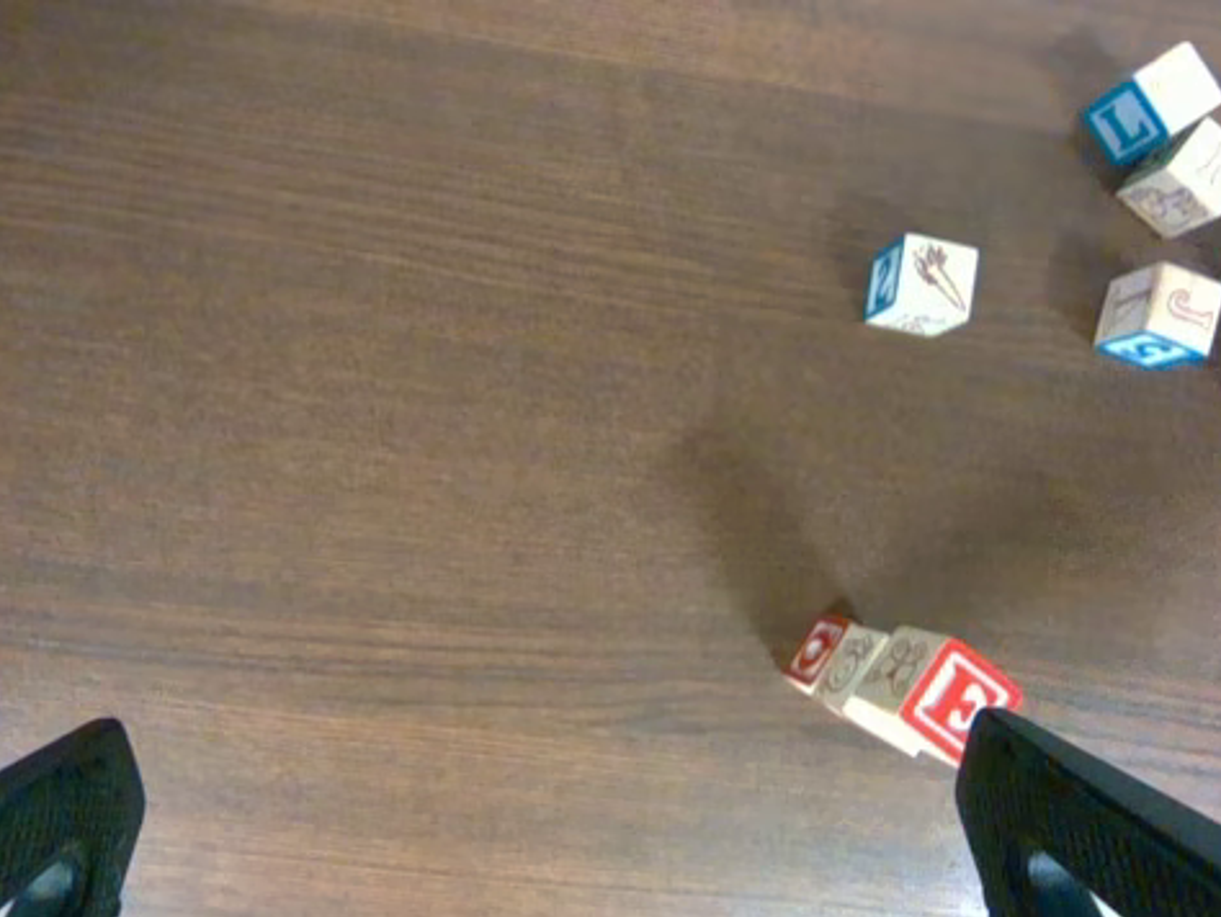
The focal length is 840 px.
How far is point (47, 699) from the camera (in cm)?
31.4
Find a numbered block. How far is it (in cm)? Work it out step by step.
Pixel: (1168, 94)
Edges: (1133, 76), (1174, 136)
Apparent span = sqrt((1174 - 1133)^2 + (136 - 76)^2) = 73 px
Physical span ≈ 3.0 cm
Distance = focal length * physical span / apparent span = 840 * 3.0 / 73 = 34.5 cm
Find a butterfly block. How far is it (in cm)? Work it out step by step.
Pixel: (923, 282)
Edges: (874, 276), (972, 295)
Apparent span = sqrt((972 - 874)^2 + (295 - 276)^2) = 100 px
Physical span ≈ 3.8 cm
Distance = focal length * physical span / apparent span = 840 * 3.8 / 100 = 31.9 cm
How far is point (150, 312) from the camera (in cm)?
33.0
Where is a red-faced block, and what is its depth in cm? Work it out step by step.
Pixel: (962, 686)
Edges: (921, 735), (992, 664)
Apparent span = sqrt((992 - 921)^2 + (735 - 664)^2) = 100 px
Physical span ≈ 3.1 cm
Distance = focal length * physical span / apparent span = 840 * 3.1 / 100 = 26.0 cm
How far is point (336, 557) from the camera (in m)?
0.327
